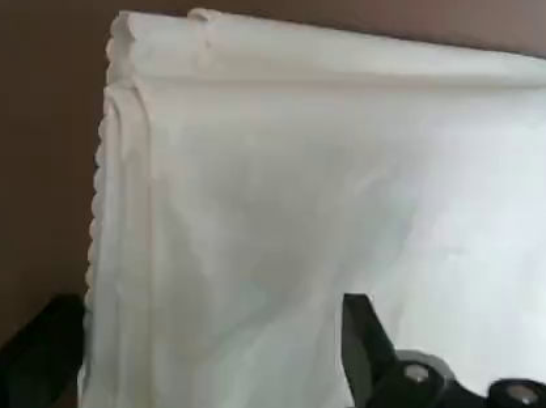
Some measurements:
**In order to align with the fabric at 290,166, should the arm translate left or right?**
right

